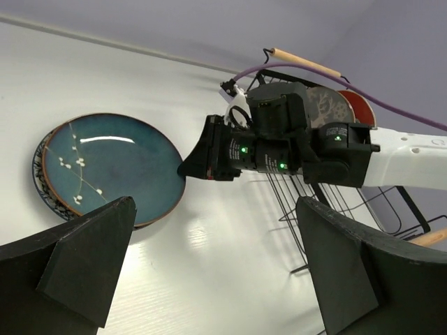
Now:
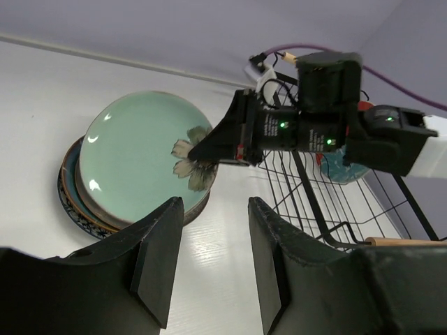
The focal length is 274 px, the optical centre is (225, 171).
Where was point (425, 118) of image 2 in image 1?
moved
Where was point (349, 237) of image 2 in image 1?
hidden
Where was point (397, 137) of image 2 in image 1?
moved
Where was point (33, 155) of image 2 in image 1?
[4, 139]
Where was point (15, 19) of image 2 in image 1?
out of view
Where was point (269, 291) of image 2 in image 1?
on the gripper
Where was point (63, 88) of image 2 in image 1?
[36, 68]
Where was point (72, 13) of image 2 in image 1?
out of view
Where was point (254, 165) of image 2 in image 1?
moved
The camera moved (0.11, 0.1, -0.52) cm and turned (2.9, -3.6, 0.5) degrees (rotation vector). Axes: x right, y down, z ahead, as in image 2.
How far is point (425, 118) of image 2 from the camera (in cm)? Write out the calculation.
Same point in image 1: it moved, so can't triangulate
Estimated depth ≈ 30.8 cm
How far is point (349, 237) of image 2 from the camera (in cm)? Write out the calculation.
Same point in image 1: hidden, so can't triangulate
Estimated depth ≈ 64.4 cm
